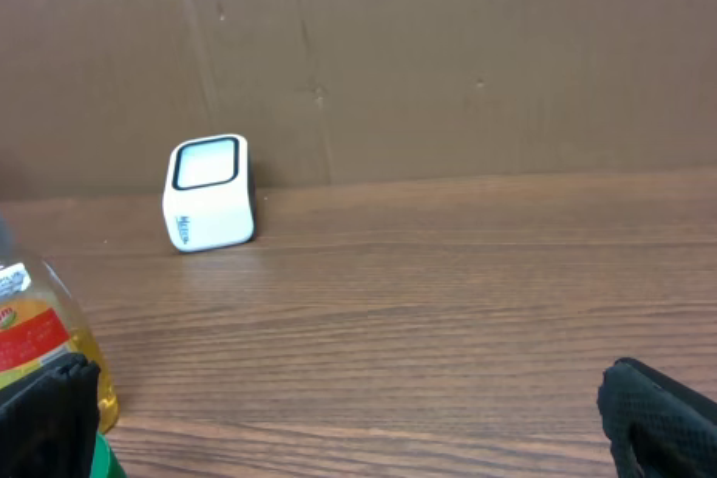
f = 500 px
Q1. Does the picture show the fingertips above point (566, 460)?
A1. Yes

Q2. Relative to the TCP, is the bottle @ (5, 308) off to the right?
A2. No

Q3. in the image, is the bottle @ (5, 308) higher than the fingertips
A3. Yes

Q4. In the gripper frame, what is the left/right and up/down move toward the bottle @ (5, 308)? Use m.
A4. Left: 0.198 m, down: 0.098 m

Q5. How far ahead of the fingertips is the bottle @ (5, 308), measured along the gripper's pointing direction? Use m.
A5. 0.150 m

